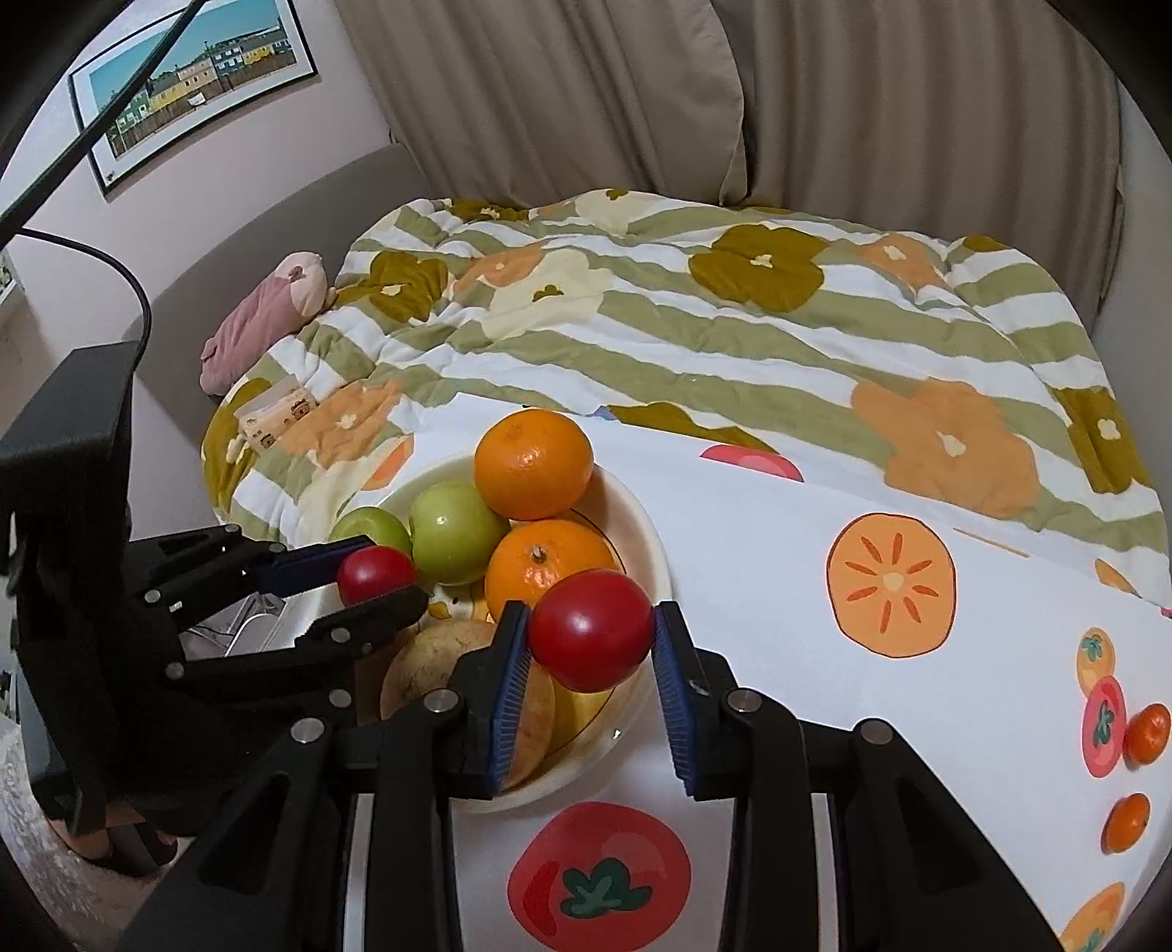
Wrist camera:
### In this photo, which way must the large glossy orange @ (535, 460) travel vertically to reach the bowl @ (592, 722): up or down?
[A] up
[B] down
B

### Does the large glossy orange @ (535, 460) measure wider than 0.094 metres?
[A] Yes
[B] No
B

